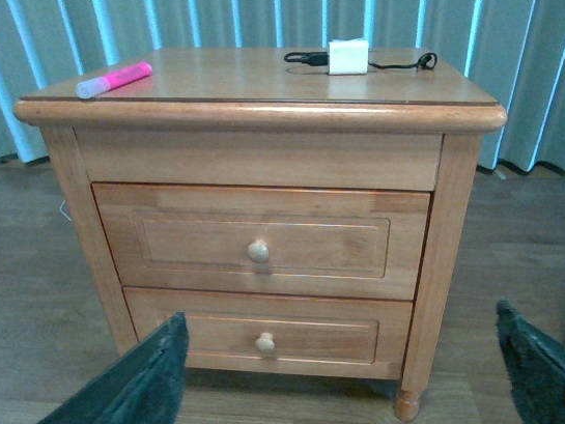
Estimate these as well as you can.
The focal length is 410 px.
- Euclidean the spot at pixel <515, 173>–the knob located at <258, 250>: 140.4 centimeters.
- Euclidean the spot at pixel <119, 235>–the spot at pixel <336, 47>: 34.5 centimeters.
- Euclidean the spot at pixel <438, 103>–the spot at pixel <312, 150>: 12.7 centimeters.
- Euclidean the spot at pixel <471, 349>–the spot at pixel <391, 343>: 31.1 centimeters.
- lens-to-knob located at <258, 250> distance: 46.1 centimeters.
